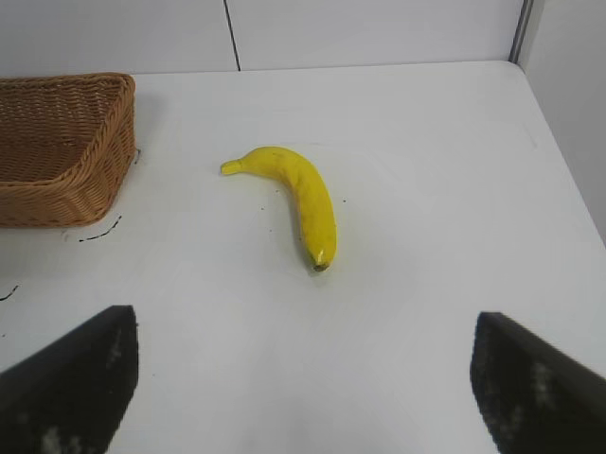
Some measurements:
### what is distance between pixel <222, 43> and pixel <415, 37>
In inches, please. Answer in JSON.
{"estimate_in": 10.5}

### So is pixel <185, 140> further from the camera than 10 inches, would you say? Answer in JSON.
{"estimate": true}

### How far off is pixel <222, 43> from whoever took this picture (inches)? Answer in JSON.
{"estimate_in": 26.9}

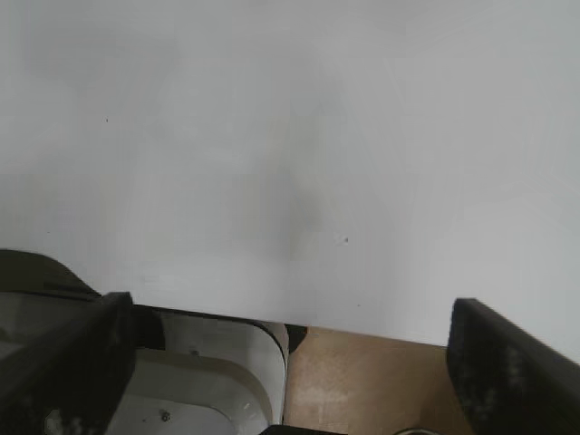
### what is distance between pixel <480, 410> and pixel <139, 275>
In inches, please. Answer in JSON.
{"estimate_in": 8.5}

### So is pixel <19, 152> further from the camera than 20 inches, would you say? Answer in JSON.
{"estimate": false}

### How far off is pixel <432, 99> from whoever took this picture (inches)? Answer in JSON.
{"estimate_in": 10.6}

